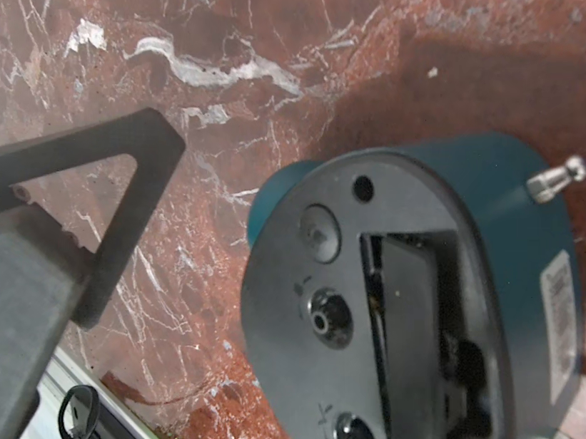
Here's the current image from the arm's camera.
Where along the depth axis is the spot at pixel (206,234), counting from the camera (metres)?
0.243
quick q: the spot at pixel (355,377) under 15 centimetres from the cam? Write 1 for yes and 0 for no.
1
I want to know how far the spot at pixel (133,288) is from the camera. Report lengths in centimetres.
31.6
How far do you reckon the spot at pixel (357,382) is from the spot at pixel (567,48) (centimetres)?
9.0
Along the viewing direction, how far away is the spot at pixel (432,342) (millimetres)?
87
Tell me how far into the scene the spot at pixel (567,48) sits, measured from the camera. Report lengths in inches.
4.2
